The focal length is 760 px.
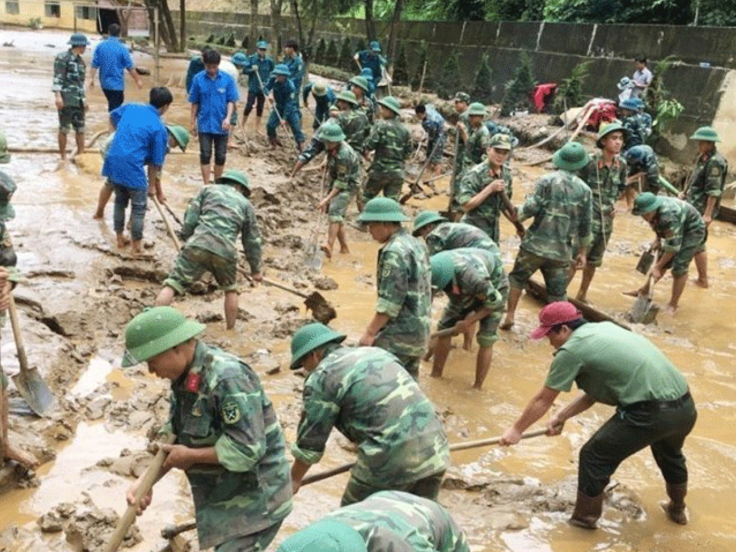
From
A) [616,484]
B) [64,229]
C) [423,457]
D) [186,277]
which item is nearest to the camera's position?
[423,457]

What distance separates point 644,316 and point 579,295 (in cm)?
79

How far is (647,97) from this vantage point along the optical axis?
680 inches

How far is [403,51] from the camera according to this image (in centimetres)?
2585

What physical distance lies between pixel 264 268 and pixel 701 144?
18.6 ft

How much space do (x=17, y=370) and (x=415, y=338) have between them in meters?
2.88

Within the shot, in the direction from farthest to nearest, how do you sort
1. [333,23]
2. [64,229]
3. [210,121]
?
[333,23] → [210,121] → [64,229]

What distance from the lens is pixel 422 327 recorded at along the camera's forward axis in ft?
17.0

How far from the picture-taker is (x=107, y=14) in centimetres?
4571

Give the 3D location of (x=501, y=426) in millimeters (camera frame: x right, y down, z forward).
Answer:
(1038, 1175, 5989)

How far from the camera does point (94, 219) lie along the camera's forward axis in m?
8.64

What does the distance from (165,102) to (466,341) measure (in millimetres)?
3884

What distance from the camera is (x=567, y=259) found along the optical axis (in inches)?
291

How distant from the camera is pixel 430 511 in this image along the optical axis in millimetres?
2288

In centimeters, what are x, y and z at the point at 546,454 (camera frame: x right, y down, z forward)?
(129, 130, 558)

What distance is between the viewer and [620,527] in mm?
4742

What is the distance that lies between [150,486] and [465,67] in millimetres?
23707

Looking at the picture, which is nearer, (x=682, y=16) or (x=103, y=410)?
(x=103, y=410)

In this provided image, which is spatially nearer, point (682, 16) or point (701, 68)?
point (701, 68)

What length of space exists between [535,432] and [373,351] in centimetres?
179

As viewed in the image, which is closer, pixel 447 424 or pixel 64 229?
pixel 447 424

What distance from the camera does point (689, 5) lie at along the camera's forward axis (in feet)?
66.6

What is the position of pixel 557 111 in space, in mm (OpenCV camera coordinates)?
(4697, -4095, 19146)
